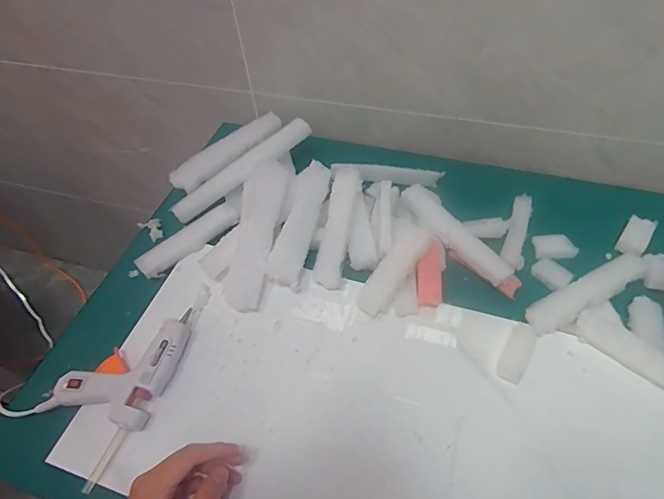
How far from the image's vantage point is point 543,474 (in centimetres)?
41.5

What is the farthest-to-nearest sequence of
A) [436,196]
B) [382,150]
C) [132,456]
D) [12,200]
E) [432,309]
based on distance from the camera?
[12,200], [382,150], [436,196], [432,309], [132,456]

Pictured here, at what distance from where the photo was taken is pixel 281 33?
69.0 cm

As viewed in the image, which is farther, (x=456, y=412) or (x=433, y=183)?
(x=433, y=183)

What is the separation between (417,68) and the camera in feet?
2.150

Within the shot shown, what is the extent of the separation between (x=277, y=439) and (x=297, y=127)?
1.473ft

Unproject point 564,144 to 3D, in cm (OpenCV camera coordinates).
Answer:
(34.9, -15.7, 66.0)

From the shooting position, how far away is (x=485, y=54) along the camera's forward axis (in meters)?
0.620

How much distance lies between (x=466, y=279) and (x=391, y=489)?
0.266m

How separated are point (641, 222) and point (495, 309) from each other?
0.243 m

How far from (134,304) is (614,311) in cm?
58.3

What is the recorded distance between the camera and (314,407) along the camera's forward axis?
46.5 centimetres

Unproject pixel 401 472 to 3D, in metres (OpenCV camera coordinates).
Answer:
(0.067, 0.213, 0.421)

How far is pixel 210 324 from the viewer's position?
53.1cm

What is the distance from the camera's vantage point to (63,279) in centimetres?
152.8

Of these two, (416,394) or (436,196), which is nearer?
(416,394)

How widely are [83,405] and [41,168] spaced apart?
1101mm

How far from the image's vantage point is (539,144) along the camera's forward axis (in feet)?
2.213

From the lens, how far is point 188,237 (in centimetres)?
60.4

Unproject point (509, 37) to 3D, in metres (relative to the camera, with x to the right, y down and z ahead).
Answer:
(0.240, -0.287, 0.597)

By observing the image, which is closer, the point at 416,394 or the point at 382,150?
the point at 416,394

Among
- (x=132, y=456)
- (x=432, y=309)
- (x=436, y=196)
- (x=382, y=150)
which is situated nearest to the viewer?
(x=132, y=456)

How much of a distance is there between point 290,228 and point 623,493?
1.442ft
